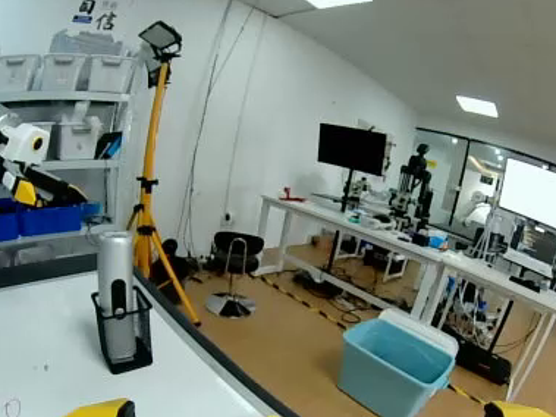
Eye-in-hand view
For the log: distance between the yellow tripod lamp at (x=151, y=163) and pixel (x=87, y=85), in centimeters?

70.4 centimeters

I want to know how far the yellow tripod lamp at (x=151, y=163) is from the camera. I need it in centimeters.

189.3 centimeters

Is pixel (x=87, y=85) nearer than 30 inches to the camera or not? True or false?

false

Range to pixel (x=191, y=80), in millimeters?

2561 millimeters

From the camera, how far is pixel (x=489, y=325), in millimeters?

2124 millimeters

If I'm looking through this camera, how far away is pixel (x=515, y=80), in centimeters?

256.6 centimeters

